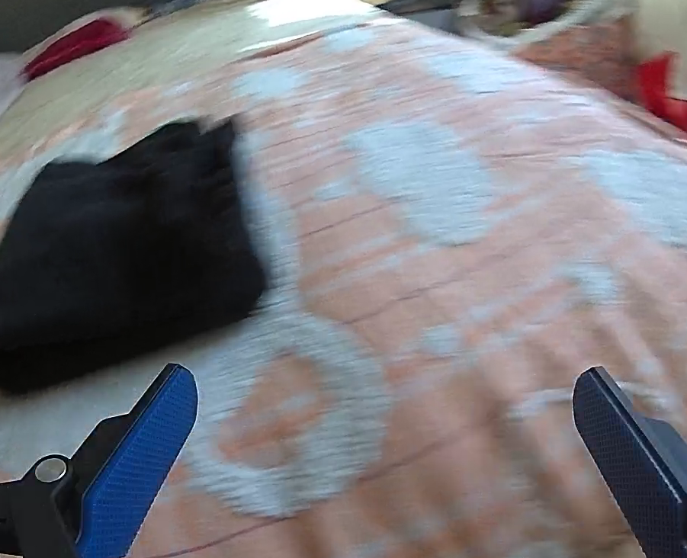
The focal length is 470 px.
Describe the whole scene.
A folded black cloth item lies on a bed covered with a peach and pale grey patterned spread. Two gripper fingers, with blue visible on the left one, reach in from the bottom corners. Red items are partly visible near the upper left and at the right edge, and the image is a bit blurry.
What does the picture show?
It shows a folded black cloth item on a peach and grey patterned bedspread, with an open gripper in front.
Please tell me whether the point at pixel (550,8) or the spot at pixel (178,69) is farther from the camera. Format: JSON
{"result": "point at pixel (550,8)"}
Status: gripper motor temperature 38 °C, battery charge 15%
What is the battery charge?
The battery charge is 15%.
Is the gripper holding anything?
No, it's empty.
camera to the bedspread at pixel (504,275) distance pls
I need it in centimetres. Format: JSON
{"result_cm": 24.3}
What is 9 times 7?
9 times 7 is 63.
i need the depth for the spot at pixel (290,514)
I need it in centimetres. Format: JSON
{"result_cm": 17.9}
